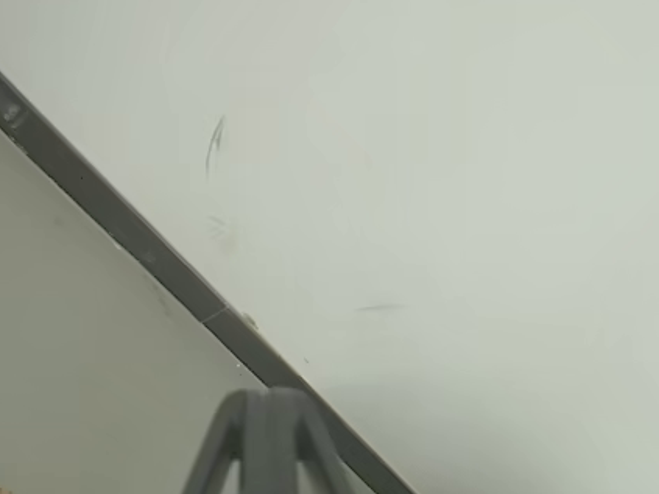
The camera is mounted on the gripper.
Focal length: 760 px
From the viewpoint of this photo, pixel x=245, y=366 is 100 cm away.
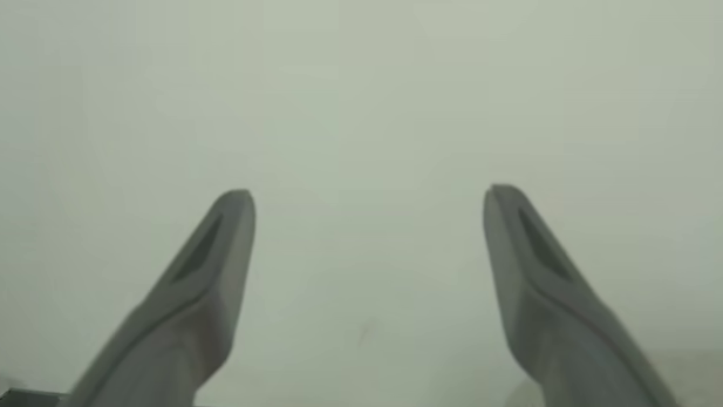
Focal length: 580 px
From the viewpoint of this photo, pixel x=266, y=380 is 87 cm away.
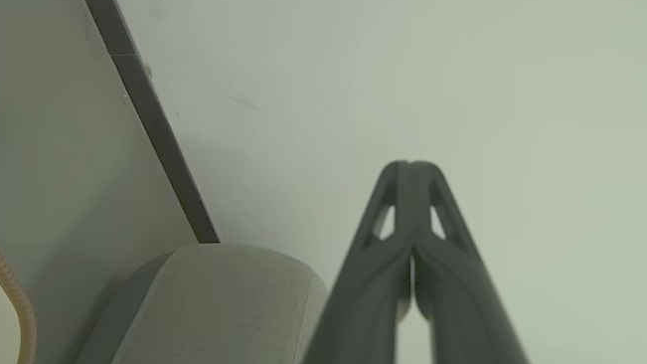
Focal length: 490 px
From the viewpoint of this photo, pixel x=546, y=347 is 117 cm away.
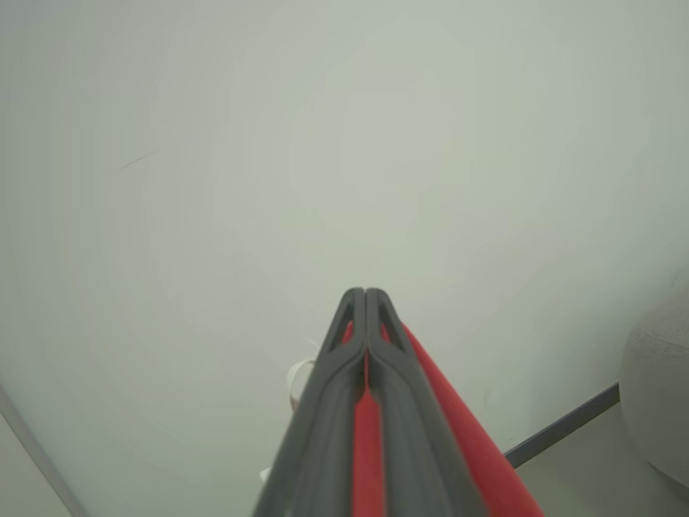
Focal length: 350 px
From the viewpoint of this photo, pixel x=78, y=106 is 60 cm away.
